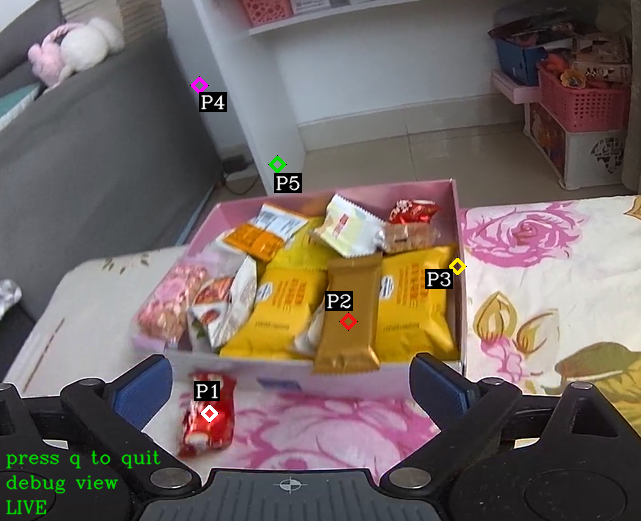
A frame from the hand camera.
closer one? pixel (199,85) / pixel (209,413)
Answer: pixel (209,413)
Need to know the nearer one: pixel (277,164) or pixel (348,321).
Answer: pixel (348,321)
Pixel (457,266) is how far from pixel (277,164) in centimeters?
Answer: 75.4
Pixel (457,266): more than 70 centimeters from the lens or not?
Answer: no
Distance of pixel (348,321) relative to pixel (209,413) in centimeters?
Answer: 11.8
